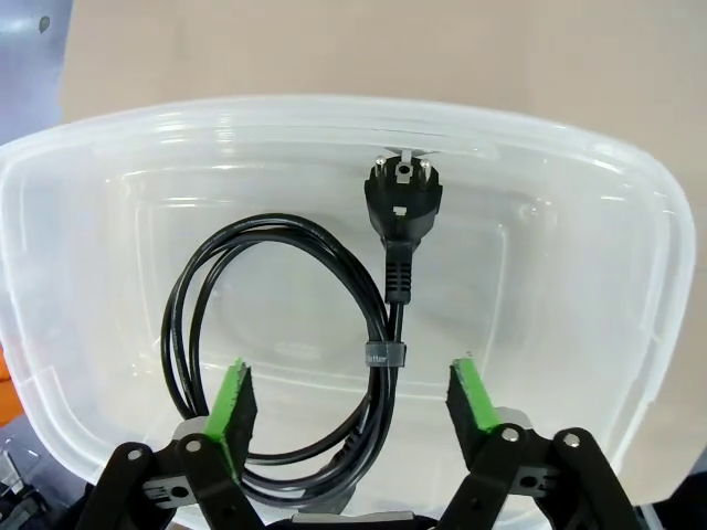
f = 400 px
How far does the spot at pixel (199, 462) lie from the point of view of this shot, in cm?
8.9 cm

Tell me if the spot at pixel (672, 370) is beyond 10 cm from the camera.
yep

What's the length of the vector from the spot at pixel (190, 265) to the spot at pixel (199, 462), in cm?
15.3 cm

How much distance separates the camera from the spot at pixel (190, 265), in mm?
222 mm

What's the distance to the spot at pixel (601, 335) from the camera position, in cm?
23.1 cm

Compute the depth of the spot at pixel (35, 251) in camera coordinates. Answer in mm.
187 mm

